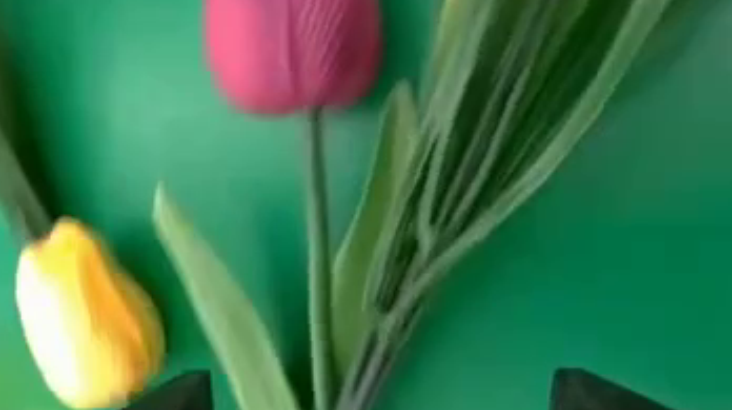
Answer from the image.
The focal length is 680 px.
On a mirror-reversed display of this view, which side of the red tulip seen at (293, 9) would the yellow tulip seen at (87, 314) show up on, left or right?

right

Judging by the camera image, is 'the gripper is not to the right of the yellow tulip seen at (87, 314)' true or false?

false

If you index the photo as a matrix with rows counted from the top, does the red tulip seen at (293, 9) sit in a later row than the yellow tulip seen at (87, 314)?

no

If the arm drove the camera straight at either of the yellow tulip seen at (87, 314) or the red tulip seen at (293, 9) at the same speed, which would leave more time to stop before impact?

the yellow tulip

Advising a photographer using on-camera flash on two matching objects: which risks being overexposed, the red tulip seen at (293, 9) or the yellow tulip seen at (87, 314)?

the red tulip

